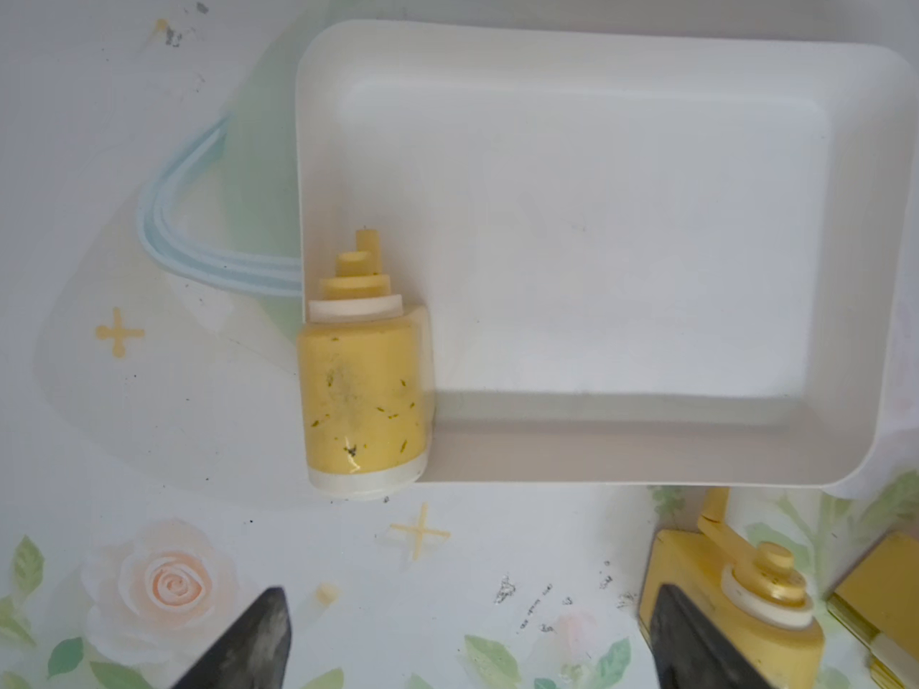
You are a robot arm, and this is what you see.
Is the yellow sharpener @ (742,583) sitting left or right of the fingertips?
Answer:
right
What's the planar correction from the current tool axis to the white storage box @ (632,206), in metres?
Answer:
0.080 m right; 0.035 m up
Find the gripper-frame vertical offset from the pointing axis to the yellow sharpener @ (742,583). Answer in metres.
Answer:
0.099 m down
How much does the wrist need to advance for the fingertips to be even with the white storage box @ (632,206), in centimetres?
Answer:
19.1 cm
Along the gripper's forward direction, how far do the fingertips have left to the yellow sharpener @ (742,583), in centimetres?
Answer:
8.5 cm
